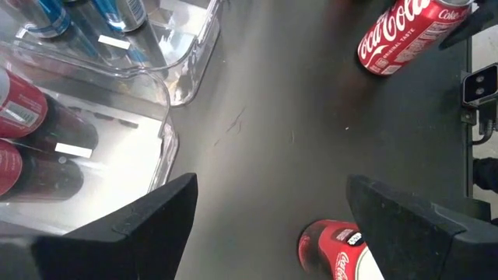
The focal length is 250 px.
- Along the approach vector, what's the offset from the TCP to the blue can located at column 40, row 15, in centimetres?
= 21.0
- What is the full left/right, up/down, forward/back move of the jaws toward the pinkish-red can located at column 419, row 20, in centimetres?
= 15.9 to the right / 8.6 up / 18.4 forward
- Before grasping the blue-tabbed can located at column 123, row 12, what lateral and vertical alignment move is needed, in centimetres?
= 15.9 to the left / 9.9 up
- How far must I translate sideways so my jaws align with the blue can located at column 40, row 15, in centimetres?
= 24.3 to the left
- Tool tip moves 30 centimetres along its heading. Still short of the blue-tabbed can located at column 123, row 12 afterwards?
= No
